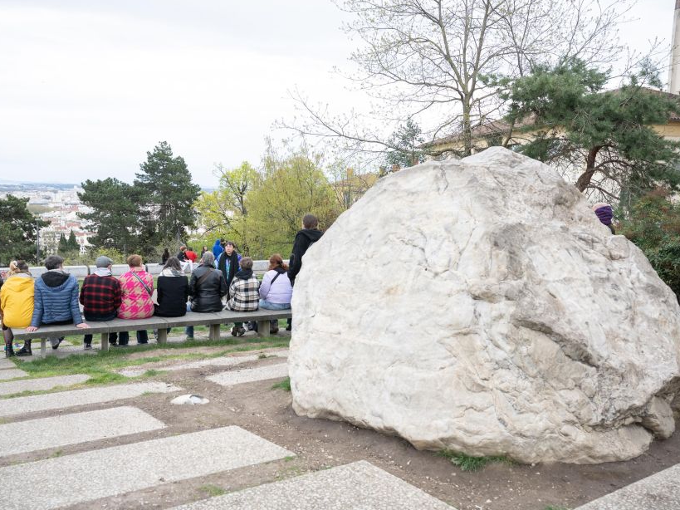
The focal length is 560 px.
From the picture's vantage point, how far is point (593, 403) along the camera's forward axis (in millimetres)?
3713

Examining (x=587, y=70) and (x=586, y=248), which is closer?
(x=586, y=248)

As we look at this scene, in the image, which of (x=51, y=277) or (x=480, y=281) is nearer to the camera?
(x=480, y=281)

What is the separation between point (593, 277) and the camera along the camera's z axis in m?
4.23

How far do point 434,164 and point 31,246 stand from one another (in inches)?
1680

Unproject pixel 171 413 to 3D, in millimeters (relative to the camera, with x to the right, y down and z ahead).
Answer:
(-1462, 1371, 4827)

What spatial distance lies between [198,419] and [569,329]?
299 centimetres

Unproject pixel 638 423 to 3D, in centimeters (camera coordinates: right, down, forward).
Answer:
(215, 121, 409)

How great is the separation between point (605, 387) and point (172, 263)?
6358 mm

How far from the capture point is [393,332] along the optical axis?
4075mm

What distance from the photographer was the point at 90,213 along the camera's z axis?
46.9 meters

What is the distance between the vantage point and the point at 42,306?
285 inches

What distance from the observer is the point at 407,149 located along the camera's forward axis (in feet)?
49.7

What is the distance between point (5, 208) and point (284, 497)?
4501 cm

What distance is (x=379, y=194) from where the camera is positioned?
16.0 ft

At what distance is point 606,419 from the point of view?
3.75m

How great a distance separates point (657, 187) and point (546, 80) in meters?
3.85

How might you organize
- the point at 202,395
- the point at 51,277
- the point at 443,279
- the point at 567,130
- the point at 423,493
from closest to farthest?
1. the point at 423,493
2. the point at 443,279
3. the point at 202,395
4. the point at 51,277
5. the point at 567,130

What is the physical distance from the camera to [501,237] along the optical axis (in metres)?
3.99

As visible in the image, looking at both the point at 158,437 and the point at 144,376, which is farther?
the point at 144,376

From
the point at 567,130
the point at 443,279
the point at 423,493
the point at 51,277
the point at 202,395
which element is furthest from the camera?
the point at 567,130

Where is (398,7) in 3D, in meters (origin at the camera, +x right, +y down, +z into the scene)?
(1.57, -6.60, 15.07)

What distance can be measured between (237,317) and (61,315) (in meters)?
2.41
